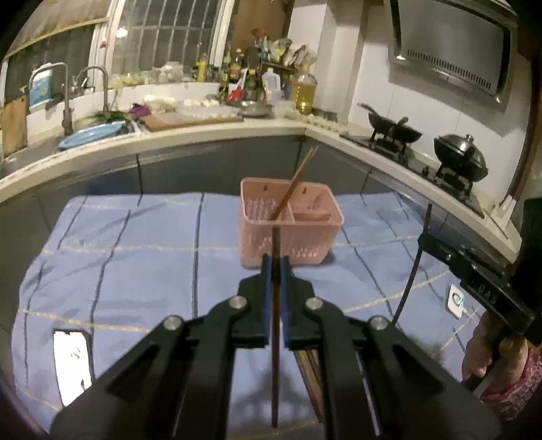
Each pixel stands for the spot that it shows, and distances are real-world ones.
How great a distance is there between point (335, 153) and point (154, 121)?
0.756 meters

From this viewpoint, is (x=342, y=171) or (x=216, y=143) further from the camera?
(x=342, y=171)

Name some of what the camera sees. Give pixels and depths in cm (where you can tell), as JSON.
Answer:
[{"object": "pink slotted utensil basket", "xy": [290, 234], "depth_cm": 31.2}, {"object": "lit phone", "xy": [73, 364]}, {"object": "dark brown chopstick", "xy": [275, 355]}]

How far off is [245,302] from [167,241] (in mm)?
327

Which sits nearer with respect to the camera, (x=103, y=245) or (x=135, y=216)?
(x=103, y=245)

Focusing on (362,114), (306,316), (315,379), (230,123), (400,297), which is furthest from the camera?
(362,114)

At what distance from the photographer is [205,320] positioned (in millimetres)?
66

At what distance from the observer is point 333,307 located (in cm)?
7.4

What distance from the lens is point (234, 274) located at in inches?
12.86

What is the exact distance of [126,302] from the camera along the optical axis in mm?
227

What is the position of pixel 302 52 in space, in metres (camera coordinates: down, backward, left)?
(-1.037, -1.037, -0.177)

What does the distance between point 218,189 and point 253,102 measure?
55.4 cm

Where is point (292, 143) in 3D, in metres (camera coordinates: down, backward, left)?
(-0.338, -0.959, -0.087)

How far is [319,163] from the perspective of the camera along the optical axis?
0.957m

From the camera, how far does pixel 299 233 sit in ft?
1.040

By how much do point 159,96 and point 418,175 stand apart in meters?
1.223

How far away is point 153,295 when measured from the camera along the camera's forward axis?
25.3cm

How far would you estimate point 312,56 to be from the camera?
1030 millimetres
